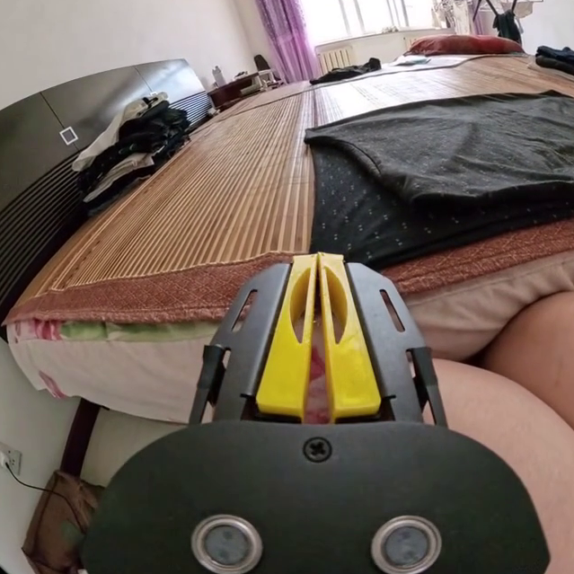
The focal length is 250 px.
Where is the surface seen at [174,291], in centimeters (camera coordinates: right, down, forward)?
(-15.9, 0.9, 34.2)

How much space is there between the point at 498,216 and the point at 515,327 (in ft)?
0.40

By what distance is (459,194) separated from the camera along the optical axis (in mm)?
225

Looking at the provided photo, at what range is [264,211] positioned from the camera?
0.41 metres

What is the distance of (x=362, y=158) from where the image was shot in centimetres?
38.6

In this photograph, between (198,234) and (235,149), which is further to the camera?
(235,149)

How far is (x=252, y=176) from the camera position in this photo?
0.54 metres

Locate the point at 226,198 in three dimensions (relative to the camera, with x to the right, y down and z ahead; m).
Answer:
(-0.129, -0.182, 0.499)

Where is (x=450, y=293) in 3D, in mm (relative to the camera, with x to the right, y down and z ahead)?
(154, 9, 208)

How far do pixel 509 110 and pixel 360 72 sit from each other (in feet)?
4.68

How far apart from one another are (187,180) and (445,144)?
0.68 metres

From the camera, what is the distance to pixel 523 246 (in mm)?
178

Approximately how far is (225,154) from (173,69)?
2366mm

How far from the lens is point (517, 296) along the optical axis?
188mm

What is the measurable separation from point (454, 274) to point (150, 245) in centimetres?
51.3

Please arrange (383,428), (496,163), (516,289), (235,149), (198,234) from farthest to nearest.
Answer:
(235,149) → (198,234) → (496,163) → (516,289) → (383,428)

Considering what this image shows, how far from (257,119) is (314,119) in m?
0.43

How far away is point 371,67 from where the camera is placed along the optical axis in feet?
4.63

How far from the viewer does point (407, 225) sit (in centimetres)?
26.0

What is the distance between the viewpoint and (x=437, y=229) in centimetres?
23.5

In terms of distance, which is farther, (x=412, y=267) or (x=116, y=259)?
(x=116, y=259)

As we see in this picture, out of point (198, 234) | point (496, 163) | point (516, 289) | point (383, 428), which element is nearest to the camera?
point (383, 428)

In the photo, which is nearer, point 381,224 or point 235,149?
point 381,224
